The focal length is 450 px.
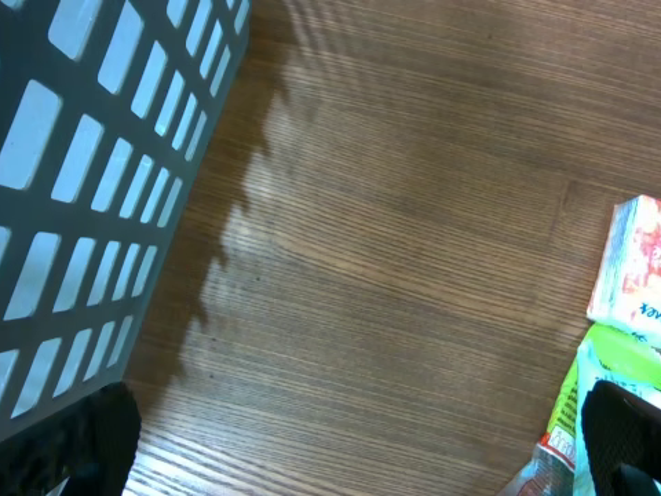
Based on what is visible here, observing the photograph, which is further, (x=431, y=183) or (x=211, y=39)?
(x=431, y=183)

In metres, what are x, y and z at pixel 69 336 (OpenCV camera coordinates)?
(-0.110, 0.038, 0.197)

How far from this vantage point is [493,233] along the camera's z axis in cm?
27.1

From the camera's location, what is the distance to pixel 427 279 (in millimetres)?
271

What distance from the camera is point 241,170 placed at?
11.23 inches

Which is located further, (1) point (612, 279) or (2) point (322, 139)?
(2) point (322, 139)

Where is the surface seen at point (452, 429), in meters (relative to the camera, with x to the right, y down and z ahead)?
(0.073, 0.109, 0.263)

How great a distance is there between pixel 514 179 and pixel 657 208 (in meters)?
0.080

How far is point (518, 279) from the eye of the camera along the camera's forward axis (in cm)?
26.8

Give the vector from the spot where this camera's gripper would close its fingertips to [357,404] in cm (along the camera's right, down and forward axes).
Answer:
(1.0, 6.0, 17.3)

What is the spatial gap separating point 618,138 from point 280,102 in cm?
21.7

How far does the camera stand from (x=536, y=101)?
0.906ft

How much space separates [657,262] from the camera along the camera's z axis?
0.760ft

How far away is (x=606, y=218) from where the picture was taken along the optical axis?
0.875ft

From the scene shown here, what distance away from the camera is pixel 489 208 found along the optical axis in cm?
27.2

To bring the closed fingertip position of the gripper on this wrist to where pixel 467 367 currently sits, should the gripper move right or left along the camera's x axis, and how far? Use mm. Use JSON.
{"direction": "right", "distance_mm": 77}

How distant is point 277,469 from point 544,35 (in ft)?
1.049

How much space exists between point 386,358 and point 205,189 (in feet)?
0.501

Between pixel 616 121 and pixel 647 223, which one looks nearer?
pixel 647 223

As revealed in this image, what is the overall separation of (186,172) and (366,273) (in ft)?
0.398

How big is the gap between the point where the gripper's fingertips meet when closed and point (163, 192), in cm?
18.4

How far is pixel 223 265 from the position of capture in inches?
11.05

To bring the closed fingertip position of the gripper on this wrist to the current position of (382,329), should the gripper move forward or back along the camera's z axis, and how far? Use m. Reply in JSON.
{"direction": "forward", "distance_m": 0.175}

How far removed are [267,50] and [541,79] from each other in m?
0.177

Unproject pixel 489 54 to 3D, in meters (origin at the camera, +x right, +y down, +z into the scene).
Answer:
(0.103, -0.125, 0.281)
